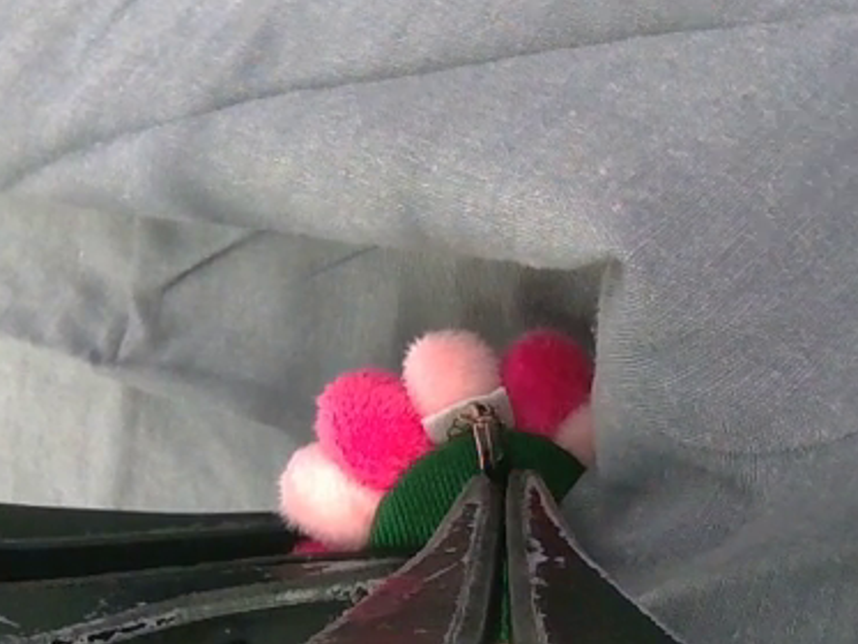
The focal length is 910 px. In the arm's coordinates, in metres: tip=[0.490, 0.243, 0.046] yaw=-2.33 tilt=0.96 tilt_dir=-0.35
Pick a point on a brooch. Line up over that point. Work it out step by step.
Brooch: at (378, 424)
Going straight down, the gripper lands at: (563, 472)
Gap right in the image ≈ -0.015 m
Gap up in the image ≈ 0.011 m
Image right, in the arm's axes = (cos(yaw), sin(yaw)) = (cos(-2.33), sin(-2.33)) = (-0.688, -0.725)
Image up, in the arm's axes = (-sin(yaw), cos(yaw)) = (0.725, -0.688)
Move = gap right * image right + gap up * image up = -0.015 * (-0.688, -0.725) + 0.011 * (0.725, -0.688) = (0.018, 0.003) m
Target = tip + move = (0.490, 0.243) + (0.018, 0.003) = (0.508, 0.246) m
Distance to move = sqrt(0.018^2 + 0.003^2) = 0.018 m
Already lined up (within 0.02 m)? 0.018 < 0.02, so yes
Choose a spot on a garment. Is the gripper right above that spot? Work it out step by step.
Garment: at (826, 267)
Going straight down, the gripper lands at: (563, 472)
Gap right in the image ≈ 0.053 m
Gap up in the image ≈ 0.034 m
Image right, in the arm's axes = (cos(yaw), sin(yaw)) = (cos(-2.33), sin(-2.33)) = (-0.688, -0.725)
Image up, in the arm's axes = (-sin(yaw), cos(yaw)) = (0.725, -0.688)
Move = gap right * image right + gap up * image up = 0.053 * (-0.688, -0.725) + 0.034 * (0.725, -0.688) = (-0.012, -0.062) m
Target = tip + move = (0.490, 0.243) + (-0.012, -0.062) = (0.478, 0.181) m
Distance to move = sqrt((-0.012)^2 + (-0.062)^2) = 0.063 m
Lined up (within 0.02 m)? 0.063 >= 0.02, so no
